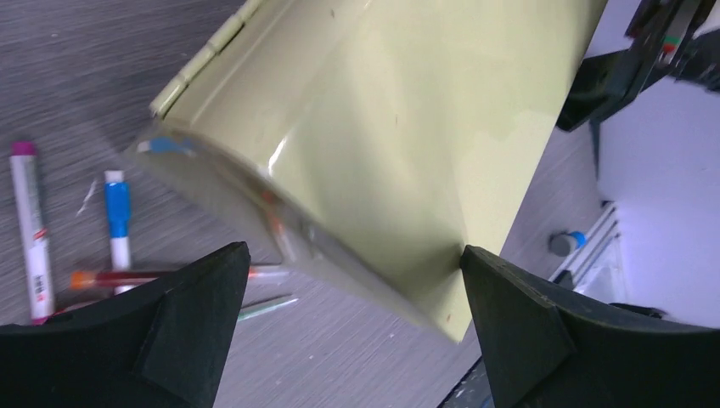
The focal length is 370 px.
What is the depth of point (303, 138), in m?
0.098
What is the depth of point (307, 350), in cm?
32.6
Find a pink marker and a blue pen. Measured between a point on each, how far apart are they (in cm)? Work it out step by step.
Pink marker: pixel (23, 166), depth ≈ 20.1 cm
Blue pen: pixel (115, 186), depth ≈ 22.3 cm
Offset across the image ≈ 3.8 cm
Depth offset = 22.3 - 20.1 = 2.2 cm
Total distance = √(offset across the image² + depth offset²) = √(3.8² + 2.2²) = 4.4 cm
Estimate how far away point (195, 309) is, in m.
0.102
